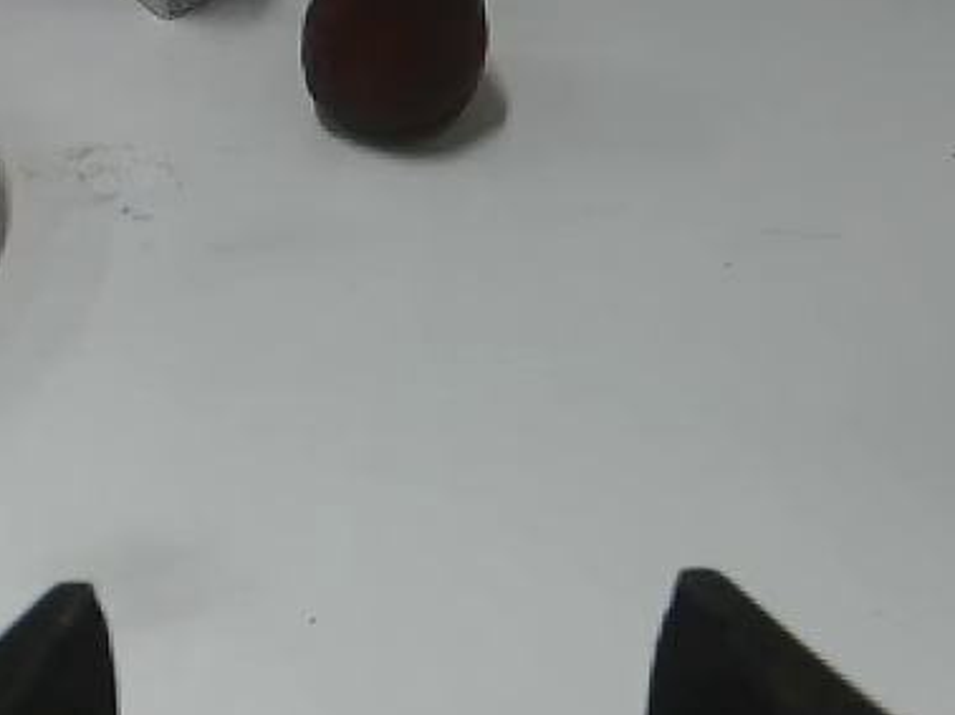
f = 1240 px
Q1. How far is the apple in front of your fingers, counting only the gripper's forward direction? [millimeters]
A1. 383 mm.

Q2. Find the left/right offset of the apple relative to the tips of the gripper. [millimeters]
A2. 8 mm right.

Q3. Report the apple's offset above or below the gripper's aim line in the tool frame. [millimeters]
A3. 11 mm up.

